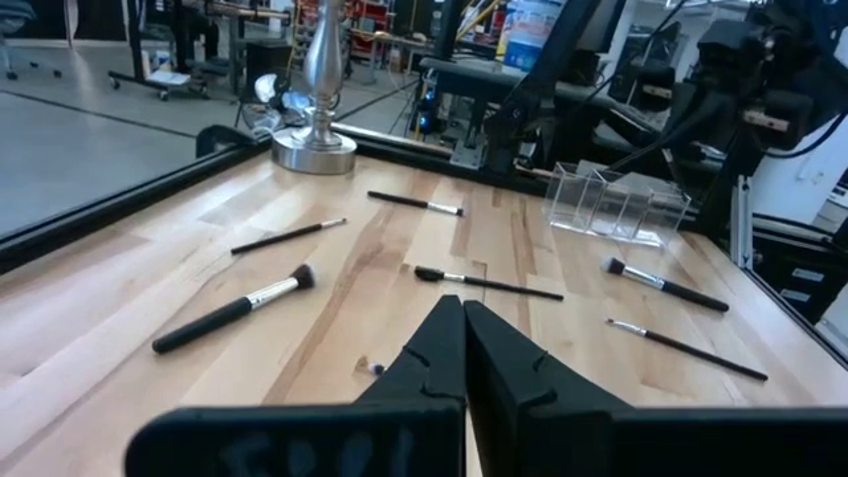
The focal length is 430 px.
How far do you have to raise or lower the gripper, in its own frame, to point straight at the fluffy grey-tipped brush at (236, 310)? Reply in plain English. The up/down move of the end effector in its own frame that lines it up with the fluffy grey-tipped brush at (236, 310) is 85 millimeters down.
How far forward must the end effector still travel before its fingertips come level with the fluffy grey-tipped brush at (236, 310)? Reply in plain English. Measured along the approach axis, the fingertips are short of the fluffy grey-tipped brush at (236, 310) by 156 millimeters.
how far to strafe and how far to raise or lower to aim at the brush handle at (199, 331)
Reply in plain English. The in-plane displacement between the gripper axis and the brush handle at (199, 331) amounts to 153 millimeters to the left and 88 millimeters down.
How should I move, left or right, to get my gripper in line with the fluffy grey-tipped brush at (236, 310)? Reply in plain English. Compared with the jaws, the fluffy grey-tipped brush at (236, 310) is off to the left.
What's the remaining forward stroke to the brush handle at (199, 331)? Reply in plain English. To be level with the brush handle at (199, 331), the gripper must still advance 134 millimeters.
